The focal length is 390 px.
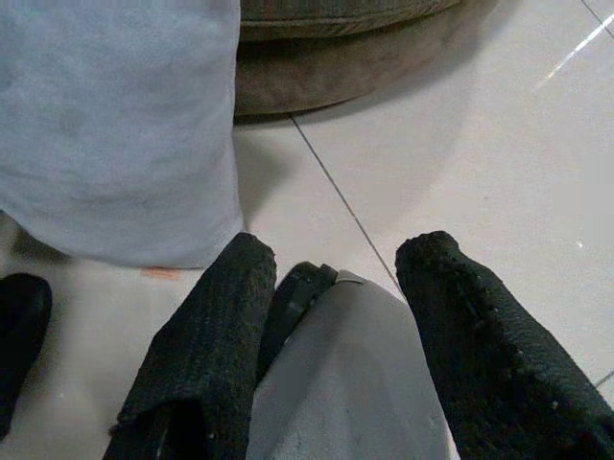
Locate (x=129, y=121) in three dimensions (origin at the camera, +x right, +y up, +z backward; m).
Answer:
(-0.095, 0.058, -0.206)

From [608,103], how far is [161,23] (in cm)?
79.4

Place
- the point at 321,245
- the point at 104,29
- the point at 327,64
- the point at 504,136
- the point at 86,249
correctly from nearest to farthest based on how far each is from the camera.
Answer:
1. the point at 104,29
2. the point at 86,249
3. the point at 327,64
4. the point at 321,245
5. the point at 504,136

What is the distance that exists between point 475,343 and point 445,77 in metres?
0.666

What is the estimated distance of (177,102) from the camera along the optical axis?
209mm

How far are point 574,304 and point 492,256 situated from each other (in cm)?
13.5

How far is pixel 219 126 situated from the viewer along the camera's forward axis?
0.251m

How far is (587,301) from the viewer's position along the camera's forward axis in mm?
556

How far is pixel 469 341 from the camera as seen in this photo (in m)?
0.068

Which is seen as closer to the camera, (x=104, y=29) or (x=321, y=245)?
(x=104, y=29)

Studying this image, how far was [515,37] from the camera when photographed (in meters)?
0.692

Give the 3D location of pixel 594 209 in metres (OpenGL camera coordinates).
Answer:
(0.457, 0.029, -0.605)

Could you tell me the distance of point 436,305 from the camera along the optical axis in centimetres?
8.1

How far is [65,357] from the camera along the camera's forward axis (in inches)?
18.44

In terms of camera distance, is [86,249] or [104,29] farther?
[86,249]

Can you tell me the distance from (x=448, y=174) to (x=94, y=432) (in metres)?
0.582

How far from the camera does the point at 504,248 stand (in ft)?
1.852

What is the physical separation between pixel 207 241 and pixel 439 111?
441 mm

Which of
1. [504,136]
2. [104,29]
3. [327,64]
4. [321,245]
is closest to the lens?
[104,29]

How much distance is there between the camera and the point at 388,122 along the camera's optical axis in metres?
0.595

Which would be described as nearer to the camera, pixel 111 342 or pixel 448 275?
pixel 448 275

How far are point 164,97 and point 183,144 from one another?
0.126 feet

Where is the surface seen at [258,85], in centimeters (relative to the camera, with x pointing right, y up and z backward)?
(-5.5, 16.4, -44.0)
